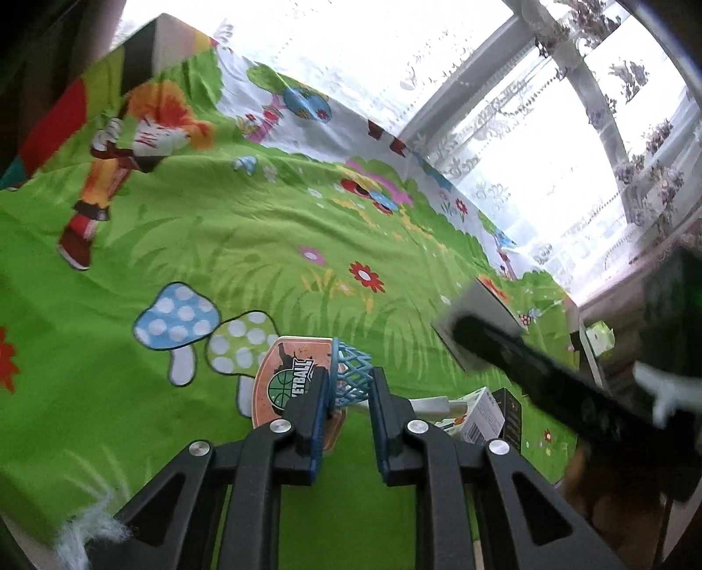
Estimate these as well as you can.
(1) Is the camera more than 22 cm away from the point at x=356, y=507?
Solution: nope
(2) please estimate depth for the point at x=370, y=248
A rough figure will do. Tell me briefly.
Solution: Around 30 cm.
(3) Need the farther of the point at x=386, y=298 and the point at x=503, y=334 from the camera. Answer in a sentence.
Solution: I'd go with the point at x=386, y=298.
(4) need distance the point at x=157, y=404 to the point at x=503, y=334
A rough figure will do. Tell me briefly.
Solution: About 17 cm.
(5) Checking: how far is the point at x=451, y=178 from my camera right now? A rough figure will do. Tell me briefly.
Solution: 55 cm or so.
